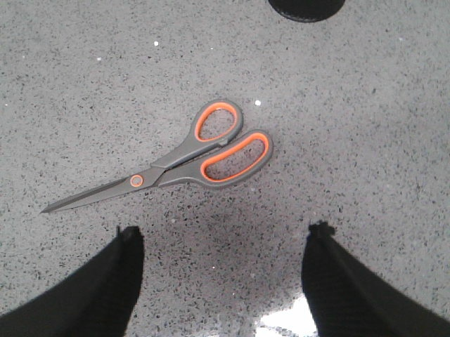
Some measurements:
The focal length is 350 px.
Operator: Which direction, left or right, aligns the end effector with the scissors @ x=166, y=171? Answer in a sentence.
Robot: Aligning the TCP with the scissors @ x=166, y=171 requires a shift to the left.
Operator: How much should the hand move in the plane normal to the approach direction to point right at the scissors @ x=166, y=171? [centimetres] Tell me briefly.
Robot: Shift 4.8 cm to the left and 4.6 cm down.
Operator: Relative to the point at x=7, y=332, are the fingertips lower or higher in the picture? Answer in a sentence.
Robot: In the picture, the fingertips appear higher than the point at x=7, y=332.
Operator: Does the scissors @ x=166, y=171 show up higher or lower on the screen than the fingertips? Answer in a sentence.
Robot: The scissors @ x=166, y=171 is higher in the image.
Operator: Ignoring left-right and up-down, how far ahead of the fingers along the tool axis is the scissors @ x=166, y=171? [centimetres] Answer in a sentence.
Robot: Along the tool axis, the scissors @ x=166, y=171 sits beyond the tool tip by 17.6 cm.
